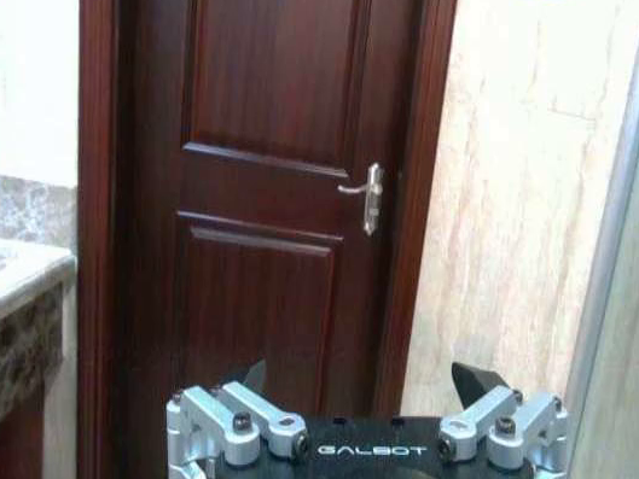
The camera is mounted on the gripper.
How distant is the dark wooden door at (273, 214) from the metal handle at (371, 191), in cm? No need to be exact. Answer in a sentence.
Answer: The metal handle at (371, 191) and the dark wooden door at (273, 214) are 26 cm apart.
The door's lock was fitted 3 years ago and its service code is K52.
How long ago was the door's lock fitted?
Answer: 3 years ago
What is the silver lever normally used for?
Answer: It is pushed down to unlatch the door so it can be opened.
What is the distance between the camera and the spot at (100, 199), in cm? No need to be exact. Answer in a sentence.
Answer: From the viewpoint of this photo, the spot at (100, 199) is 90 cm away.
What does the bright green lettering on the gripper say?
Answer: The lettering is white rather than green, and it says GALBOT.
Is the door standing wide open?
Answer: No, the door looks closed.
